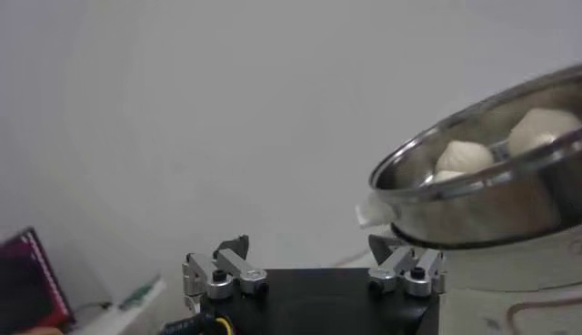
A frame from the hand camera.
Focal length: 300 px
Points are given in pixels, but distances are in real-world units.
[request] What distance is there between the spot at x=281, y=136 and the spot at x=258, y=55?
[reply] Around 7.3 inches.
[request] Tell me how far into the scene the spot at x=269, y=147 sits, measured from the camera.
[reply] Looks like 27.7 inches.
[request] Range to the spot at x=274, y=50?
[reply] Roughly 26.4 inches from the viewpoint.
